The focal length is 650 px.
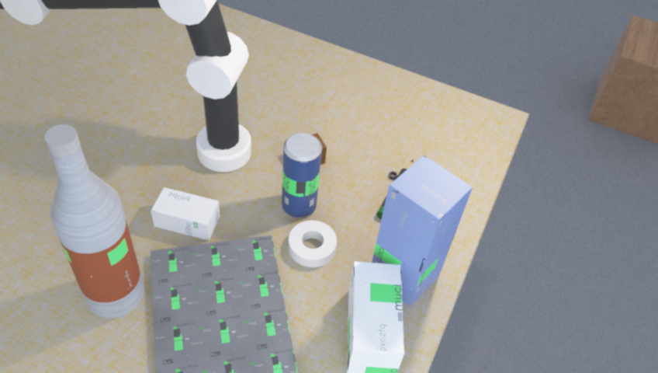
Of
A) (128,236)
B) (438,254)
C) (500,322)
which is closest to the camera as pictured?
(128,236)

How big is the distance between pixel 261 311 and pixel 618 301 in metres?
1.434

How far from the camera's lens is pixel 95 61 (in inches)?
45.87

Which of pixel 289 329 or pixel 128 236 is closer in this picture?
pixel 128 236

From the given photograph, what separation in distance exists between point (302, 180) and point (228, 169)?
16.3 cm

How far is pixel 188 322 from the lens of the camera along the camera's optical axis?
0.838 metres

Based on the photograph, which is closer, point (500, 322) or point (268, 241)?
point (268, 241)

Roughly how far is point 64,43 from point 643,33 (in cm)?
195.6

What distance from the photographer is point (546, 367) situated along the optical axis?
1.766 m

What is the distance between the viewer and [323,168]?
1.040 meters

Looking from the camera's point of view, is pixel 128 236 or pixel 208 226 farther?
pixel 208 226

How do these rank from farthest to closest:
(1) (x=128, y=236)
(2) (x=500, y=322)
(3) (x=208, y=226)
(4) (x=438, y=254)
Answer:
(2) (x=500, y=322) > (3) (x=208, y=226) > (4) (x=438, y=254) > (1) (x=128, y=236)

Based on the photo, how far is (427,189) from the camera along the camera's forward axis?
2.509 feet

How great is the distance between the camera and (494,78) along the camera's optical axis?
254.2 cm

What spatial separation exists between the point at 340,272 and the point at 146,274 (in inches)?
10.57

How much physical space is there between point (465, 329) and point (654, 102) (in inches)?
43.74

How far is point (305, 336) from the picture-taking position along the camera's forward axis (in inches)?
33.38

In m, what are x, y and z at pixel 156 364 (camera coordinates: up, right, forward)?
(-0.219, -0.213, 0.798)

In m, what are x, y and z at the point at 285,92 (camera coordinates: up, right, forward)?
(0.166, -0.078, 1.148)

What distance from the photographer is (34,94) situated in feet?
3.606

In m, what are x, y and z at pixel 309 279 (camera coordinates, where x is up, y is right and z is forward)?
(-0.130, -0.027, 0.905)

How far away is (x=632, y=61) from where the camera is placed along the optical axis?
86.23 inches

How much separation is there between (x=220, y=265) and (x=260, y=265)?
5.5 cm
